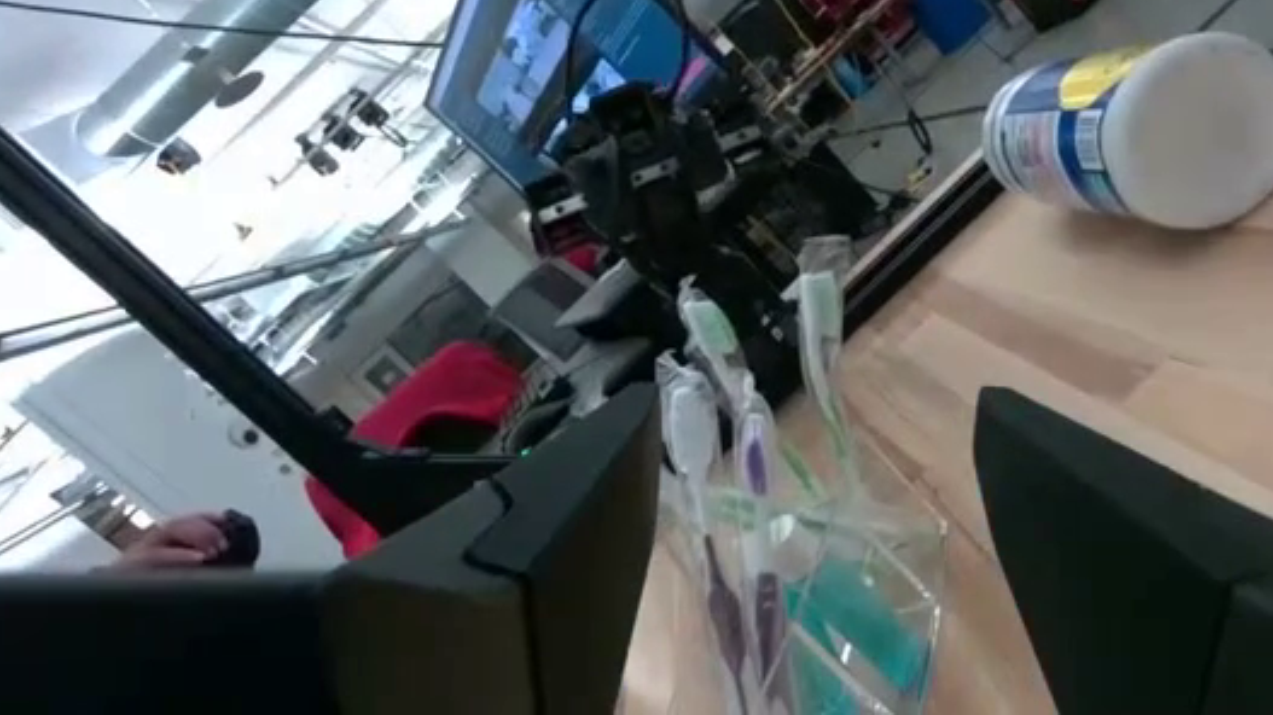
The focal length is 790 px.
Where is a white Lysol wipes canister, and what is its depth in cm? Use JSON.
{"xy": [1143, 134], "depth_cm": 42.9}
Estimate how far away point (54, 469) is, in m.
3.628
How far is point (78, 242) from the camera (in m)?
0.679
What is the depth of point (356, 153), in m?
5.141
